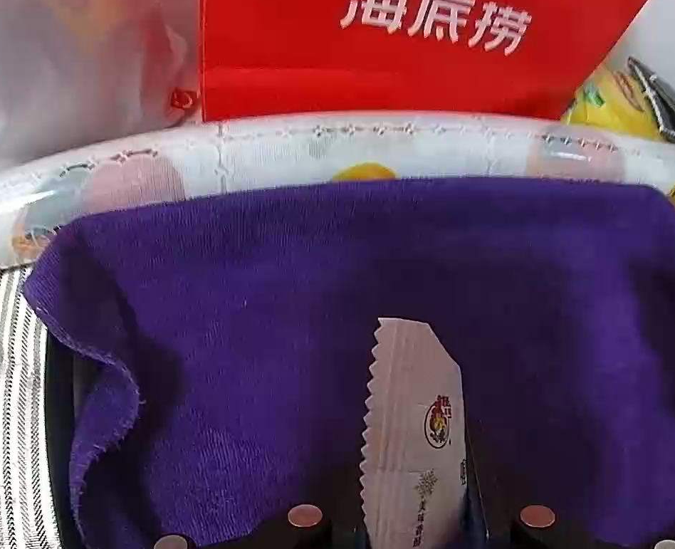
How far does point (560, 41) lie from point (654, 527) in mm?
258

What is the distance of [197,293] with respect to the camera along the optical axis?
6.84 inches

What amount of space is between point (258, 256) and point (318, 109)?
3.65 inches

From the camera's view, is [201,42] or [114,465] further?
[201,42]

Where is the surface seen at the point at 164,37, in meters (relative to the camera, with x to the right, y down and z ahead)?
(-0.108, -0.140, 0.219)

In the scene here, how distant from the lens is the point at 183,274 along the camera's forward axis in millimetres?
172

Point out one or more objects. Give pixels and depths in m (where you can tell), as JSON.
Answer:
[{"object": "purple towel", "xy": [285, 349], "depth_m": 0.170}, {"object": "flat white sachet", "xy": [413, 442]}]

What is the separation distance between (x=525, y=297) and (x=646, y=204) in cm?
12.2

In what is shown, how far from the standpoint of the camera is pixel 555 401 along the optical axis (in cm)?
17.0

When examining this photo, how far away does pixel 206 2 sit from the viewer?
165 millimetres

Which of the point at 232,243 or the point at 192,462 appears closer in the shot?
the point at 192,462

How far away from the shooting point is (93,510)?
0.348 feet

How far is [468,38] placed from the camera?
19.6cm

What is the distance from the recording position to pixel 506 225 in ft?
0.694

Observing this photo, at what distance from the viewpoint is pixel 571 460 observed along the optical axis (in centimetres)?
15.5

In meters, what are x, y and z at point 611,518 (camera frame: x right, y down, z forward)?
(0.114, 0.104, 0.139)

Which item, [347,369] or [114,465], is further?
[347,369]

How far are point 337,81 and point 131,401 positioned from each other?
17.5 centimetres
